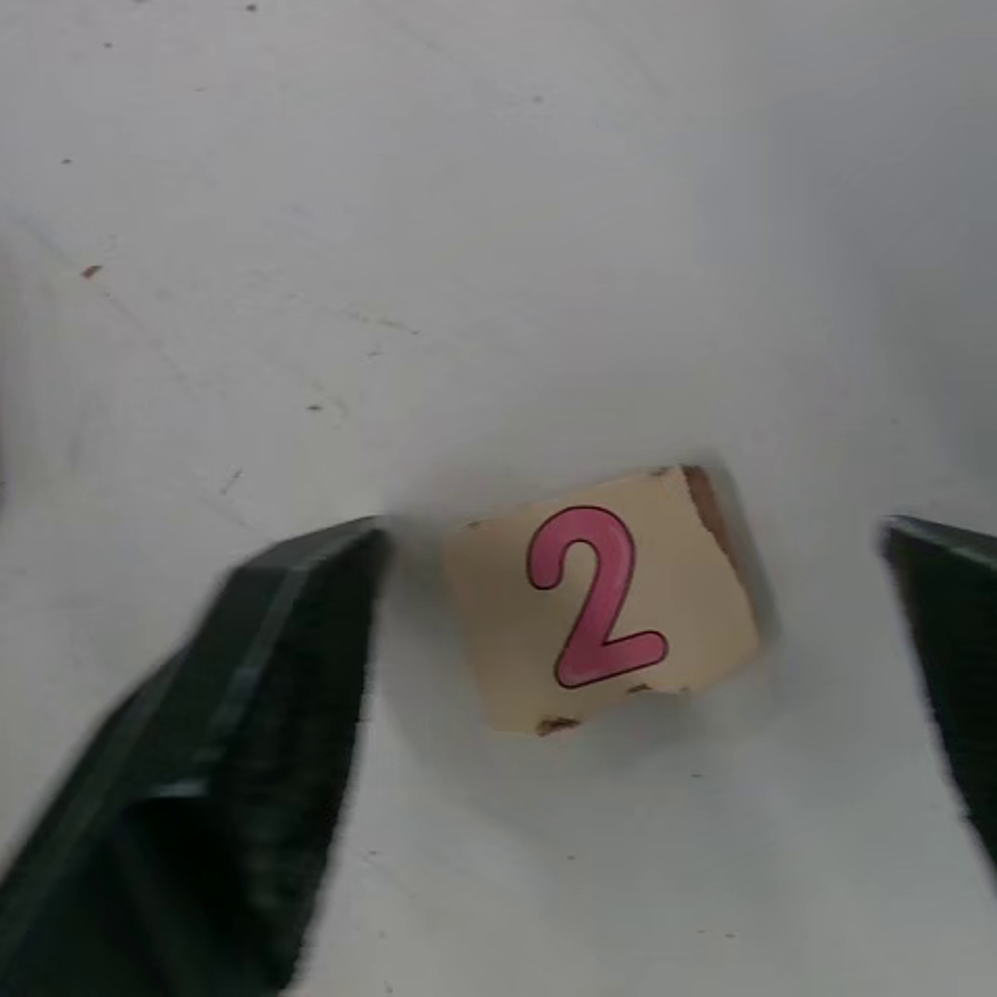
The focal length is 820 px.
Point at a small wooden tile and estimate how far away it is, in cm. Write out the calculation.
Pixel: (597, 597)
Endpoints: (466, 641), (734, 561)
Apparent size = sqrt((734 - 466)**2 + (641 - 561)**2) = 280 px
Actual size ~ 3.5 cm
Depth = focal length * actual size / apparent size = 820 * 3.5 / 280 = 10.2 cm
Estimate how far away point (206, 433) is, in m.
0.10
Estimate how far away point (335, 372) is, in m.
0.10
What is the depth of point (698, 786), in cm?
10.3
